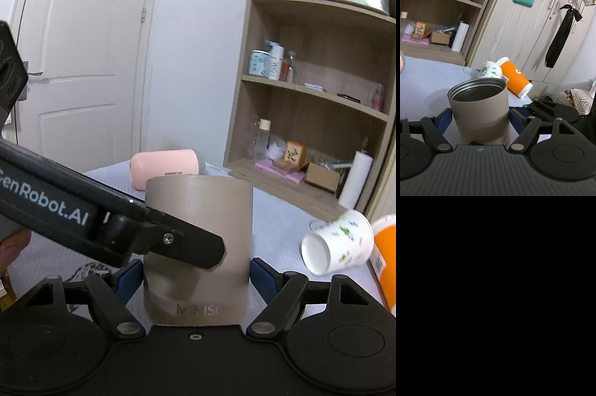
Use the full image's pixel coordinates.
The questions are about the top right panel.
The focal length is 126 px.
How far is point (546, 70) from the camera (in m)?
0.981
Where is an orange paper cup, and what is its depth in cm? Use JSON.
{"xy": [515, 78], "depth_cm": 38.5}
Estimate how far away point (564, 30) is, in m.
0.622
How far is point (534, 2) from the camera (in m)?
0.570
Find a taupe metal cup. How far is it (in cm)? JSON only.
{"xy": [481, 110], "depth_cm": 11.8}
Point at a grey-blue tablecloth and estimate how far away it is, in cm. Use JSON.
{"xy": [411, 85], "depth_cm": 25.3}
